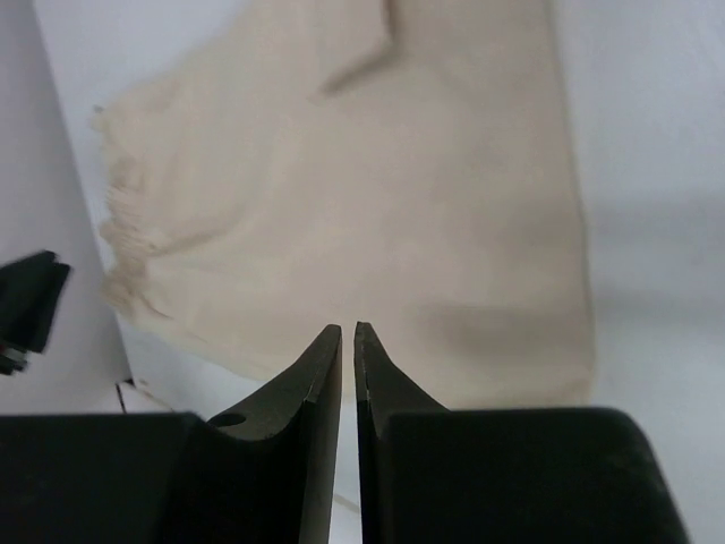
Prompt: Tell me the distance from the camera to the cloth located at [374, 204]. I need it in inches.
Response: 10.9

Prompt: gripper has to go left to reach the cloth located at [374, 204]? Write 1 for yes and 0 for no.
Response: 0

